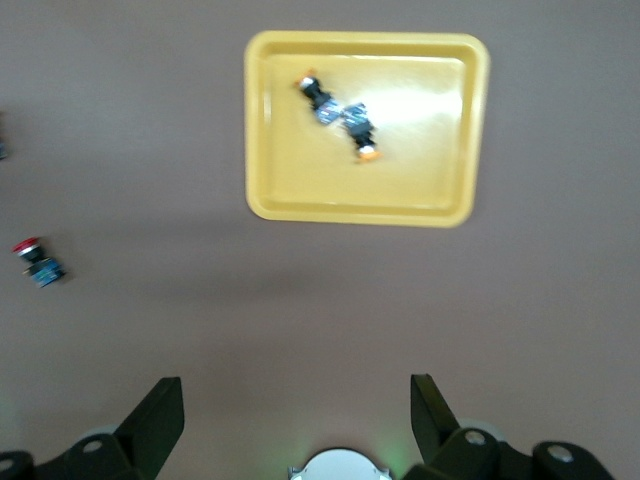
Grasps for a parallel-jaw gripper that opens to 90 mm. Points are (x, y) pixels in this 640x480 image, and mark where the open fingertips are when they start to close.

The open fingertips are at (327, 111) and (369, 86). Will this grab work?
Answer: No

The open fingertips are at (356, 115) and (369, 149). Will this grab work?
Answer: No

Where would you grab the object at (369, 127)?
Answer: [[345, 140], [378, 125]]

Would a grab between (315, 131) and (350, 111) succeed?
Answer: No

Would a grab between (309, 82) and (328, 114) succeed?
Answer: No

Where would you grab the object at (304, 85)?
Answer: [[304, 110], [333, 86]]

